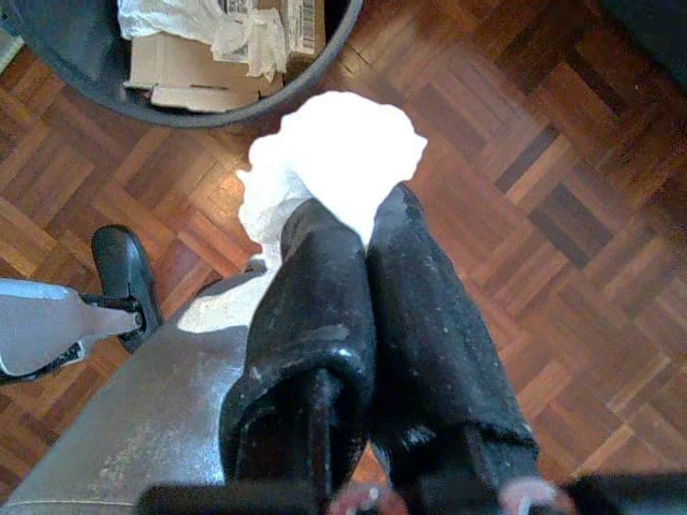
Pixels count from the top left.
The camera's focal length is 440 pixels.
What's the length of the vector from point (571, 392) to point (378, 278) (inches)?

31.2 in.

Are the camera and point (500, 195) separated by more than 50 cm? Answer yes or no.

Yes.

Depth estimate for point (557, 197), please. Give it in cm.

67.0 cm.

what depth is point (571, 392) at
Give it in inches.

28.2 in.

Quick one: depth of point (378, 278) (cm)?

6.1 cm.

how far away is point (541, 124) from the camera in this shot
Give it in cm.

65.2 cm.

